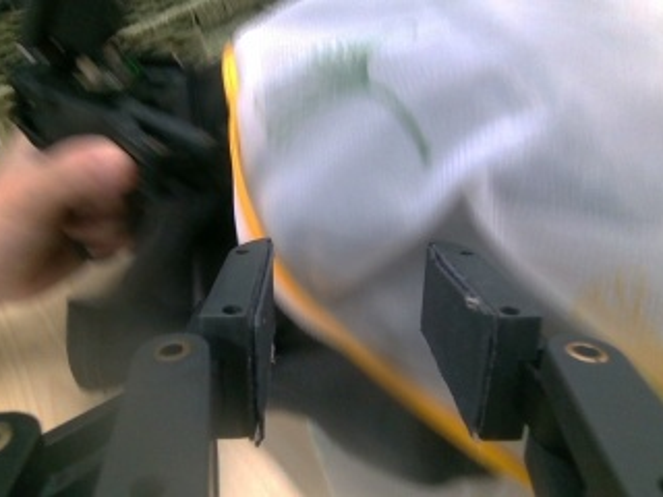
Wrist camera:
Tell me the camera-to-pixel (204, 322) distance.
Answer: 7 cm or so.
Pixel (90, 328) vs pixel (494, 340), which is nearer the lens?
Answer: Pixel (494, 340) is nearer.
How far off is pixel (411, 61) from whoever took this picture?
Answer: The depth is 13 cm.
